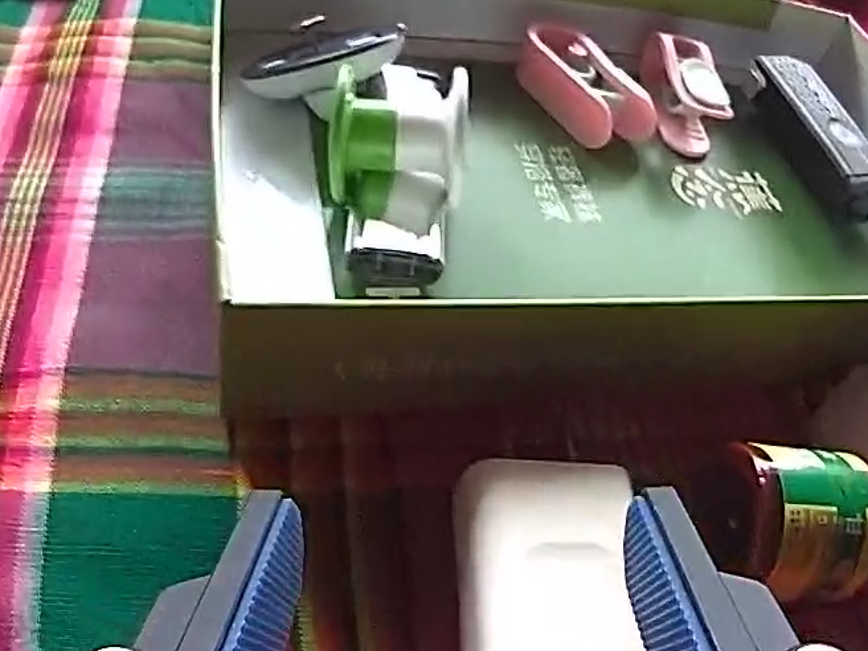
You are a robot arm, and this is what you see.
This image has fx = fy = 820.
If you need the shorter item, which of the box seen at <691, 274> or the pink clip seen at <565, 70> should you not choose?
The box
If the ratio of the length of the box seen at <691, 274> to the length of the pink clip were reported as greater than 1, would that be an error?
No
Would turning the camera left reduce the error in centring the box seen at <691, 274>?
No
